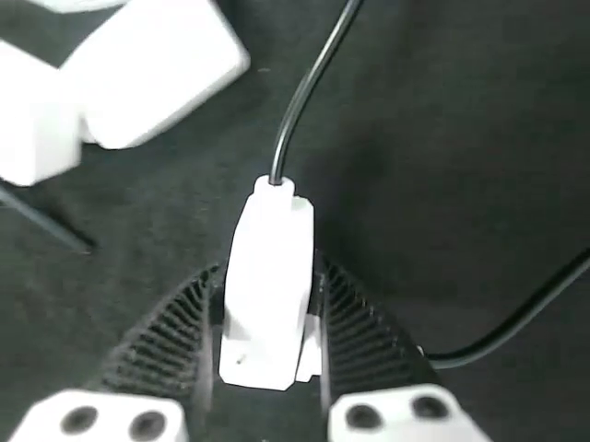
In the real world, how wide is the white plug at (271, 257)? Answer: 2.2 cm.
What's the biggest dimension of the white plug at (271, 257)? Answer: 5.8 cm.
